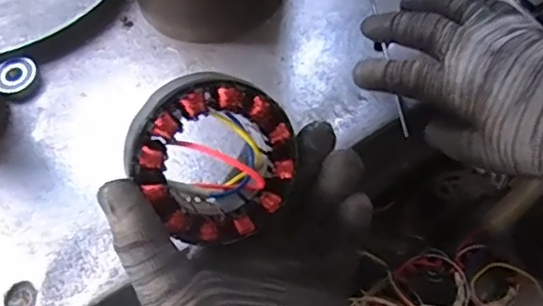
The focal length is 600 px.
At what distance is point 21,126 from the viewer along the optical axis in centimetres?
47.1

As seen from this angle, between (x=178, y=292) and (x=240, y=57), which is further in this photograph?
(x=240, y=57)

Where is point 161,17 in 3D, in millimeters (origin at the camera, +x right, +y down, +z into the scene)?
(-90, -110, 486)

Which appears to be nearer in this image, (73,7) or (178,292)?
(178,292)

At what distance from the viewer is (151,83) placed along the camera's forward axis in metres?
0.481

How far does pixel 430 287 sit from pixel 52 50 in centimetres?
58.0

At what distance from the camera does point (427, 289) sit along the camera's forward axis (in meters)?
0.823

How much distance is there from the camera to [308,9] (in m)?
0.505

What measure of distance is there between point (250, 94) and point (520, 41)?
19.3 centimetres

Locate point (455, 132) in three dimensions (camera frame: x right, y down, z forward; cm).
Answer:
(12.8, -1.4, 41.4)

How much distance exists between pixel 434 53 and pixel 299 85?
0.111m

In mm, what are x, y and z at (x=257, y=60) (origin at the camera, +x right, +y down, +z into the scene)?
(-11, -75, 481)

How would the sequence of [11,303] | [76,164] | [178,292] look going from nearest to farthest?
[178,292] → [11,303] → [76,164]

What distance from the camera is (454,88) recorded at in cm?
38.3

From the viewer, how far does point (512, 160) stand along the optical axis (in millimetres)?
379

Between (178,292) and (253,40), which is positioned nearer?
(178,292)

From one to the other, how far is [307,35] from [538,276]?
1.769ft

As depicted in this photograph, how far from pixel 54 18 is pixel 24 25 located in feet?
0.080

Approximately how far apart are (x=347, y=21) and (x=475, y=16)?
122 millimetres

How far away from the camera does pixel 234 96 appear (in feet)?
0.976

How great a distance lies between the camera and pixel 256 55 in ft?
1.586

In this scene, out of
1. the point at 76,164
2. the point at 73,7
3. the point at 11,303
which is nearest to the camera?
the point at 11,303

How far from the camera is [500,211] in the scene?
0.797 metres
